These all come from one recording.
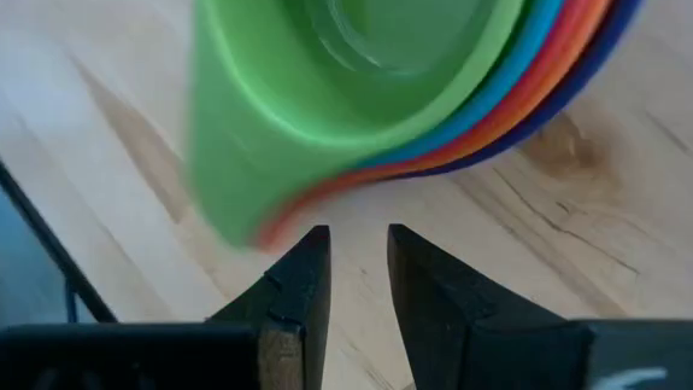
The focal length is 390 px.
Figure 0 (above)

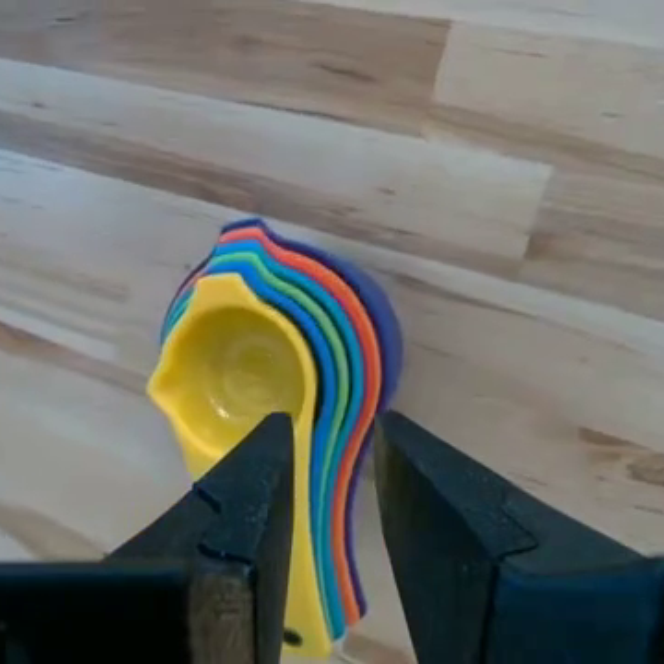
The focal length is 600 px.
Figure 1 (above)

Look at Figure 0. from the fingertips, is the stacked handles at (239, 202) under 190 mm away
Yes
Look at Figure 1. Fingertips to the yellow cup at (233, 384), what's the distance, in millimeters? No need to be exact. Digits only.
96
